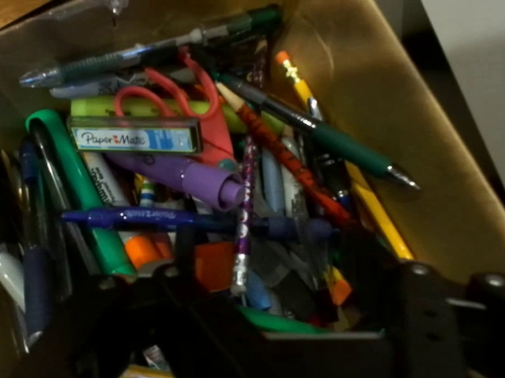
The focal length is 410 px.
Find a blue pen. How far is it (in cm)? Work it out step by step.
Position in the image: (273, 192)
Endpoints: (268, 150), (276, 212)
Apparent span = √((276 − 268)² + (212 − 150)²) = 63 px
Physical span ≈ 3.2 cm
Distance from the camera = focal length × physical span ÷ apparent span = 410 × 3.2 ÷ 63 = 20.8 cm
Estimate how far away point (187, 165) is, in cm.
18.8
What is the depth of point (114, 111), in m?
0.207
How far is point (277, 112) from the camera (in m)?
0.206
